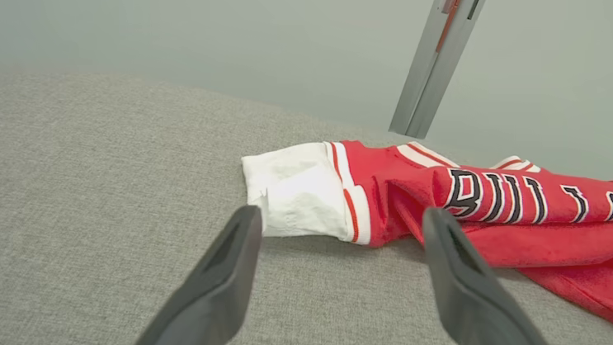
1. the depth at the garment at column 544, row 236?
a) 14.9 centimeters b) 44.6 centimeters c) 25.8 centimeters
c
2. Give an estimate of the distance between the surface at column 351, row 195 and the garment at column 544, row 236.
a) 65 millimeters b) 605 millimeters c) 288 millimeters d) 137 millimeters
d
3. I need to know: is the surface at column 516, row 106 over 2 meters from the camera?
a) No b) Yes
a
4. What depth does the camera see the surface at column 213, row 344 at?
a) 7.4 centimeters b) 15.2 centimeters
a
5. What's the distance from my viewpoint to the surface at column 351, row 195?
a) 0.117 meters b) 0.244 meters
b
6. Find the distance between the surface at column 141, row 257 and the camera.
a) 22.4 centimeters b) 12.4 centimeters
a
